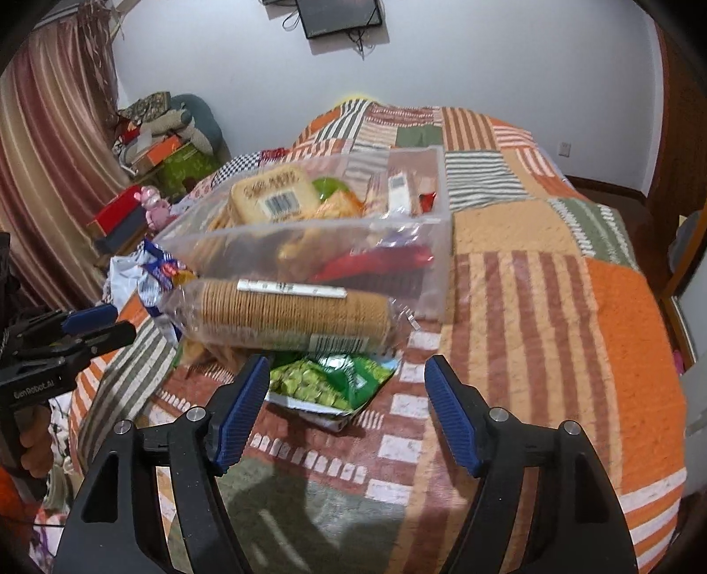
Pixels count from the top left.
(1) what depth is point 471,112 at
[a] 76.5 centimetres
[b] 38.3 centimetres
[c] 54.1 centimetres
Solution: [c]
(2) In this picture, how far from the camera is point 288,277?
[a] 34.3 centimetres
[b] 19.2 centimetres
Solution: [b]
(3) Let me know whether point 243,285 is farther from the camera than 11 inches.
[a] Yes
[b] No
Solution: [b]
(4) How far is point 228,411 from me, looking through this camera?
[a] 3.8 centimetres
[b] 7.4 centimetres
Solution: [b]
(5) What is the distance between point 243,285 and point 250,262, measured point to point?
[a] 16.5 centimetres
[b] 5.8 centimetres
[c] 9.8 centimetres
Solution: [b]
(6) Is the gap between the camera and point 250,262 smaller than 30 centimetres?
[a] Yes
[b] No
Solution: [a]
